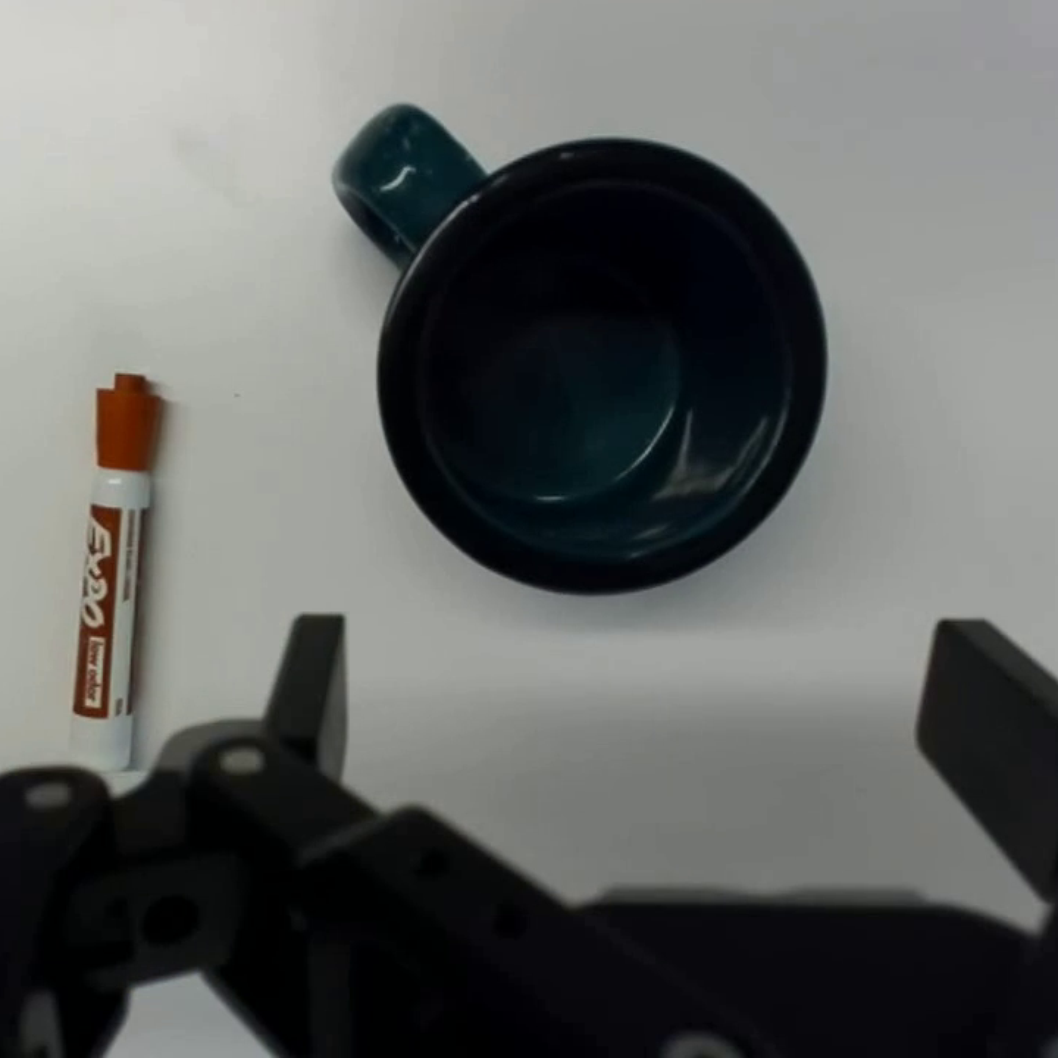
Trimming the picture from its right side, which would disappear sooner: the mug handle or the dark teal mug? the dark teal mug
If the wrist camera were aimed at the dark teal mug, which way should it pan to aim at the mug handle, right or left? left
